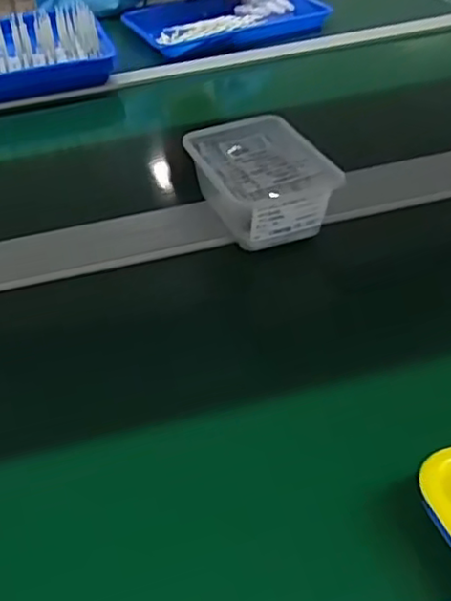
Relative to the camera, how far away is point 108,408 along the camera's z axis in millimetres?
735

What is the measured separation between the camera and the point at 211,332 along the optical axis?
735mm

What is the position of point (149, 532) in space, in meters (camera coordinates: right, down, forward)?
(-0.088, 0.268, 0.701)

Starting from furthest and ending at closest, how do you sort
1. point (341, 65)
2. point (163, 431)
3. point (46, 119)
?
point (341, 65)
point (46, 119)
point (163, 431)

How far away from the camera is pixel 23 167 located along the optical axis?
1134 mm

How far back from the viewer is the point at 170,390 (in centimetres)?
74.1

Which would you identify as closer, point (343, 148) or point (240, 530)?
point (240, 530)

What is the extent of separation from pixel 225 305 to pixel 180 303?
0.06 metres

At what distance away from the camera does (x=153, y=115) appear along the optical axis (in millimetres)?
1678

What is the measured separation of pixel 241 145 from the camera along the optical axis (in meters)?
0.69

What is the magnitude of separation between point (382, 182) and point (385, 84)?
25.8 cm

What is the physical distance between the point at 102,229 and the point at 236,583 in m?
0.44

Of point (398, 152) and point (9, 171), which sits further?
point (398, 152)

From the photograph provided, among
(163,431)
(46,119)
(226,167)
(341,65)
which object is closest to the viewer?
(226,167)

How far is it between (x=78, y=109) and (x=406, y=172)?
1.00 m

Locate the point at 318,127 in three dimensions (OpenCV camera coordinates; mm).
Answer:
(257, -486, 1858)

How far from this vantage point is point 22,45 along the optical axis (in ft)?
3.36

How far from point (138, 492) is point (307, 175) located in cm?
39.8

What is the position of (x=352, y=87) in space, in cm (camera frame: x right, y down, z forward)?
(33.0, -56.3, 176.3)

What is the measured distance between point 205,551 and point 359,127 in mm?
1390

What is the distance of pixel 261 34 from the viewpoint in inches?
45.87

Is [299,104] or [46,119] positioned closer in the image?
[46,119]

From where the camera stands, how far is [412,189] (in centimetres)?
176.5
